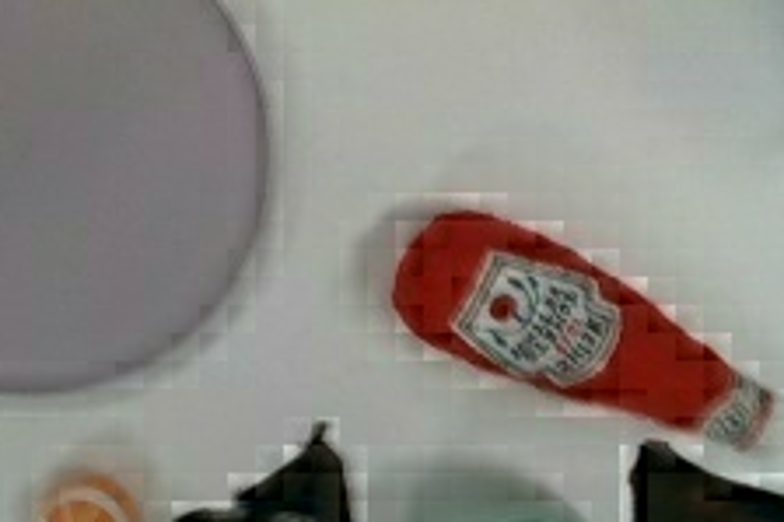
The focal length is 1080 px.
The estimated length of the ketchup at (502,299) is 208 mm.
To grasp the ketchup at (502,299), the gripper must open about 62 mm.
